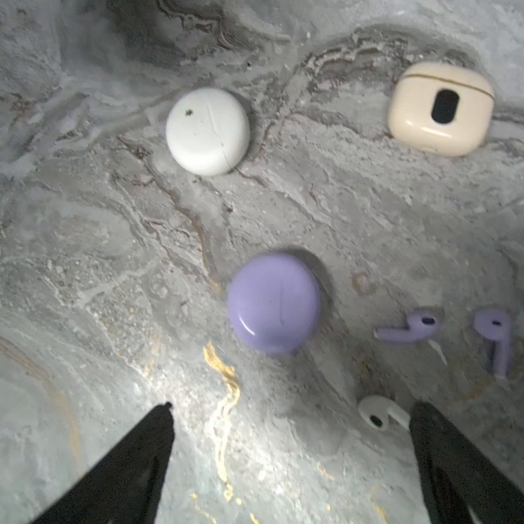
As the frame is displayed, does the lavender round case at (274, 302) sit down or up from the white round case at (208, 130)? down
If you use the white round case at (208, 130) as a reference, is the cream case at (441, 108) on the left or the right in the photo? right
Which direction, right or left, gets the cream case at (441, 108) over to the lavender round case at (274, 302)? left
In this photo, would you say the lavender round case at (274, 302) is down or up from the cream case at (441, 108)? down
